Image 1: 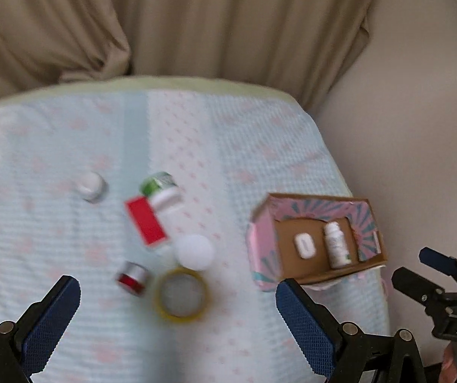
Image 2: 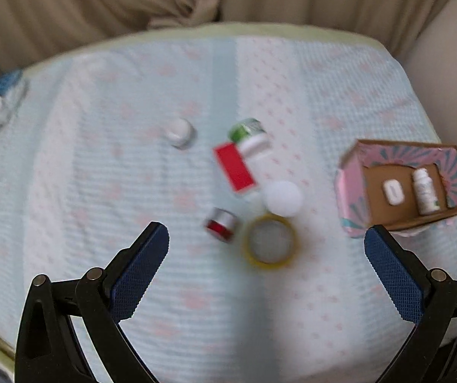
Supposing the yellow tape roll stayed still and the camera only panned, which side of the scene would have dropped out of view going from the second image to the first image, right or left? left
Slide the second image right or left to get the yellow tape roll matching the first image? left
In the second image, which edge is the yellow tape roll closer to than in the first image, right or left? right
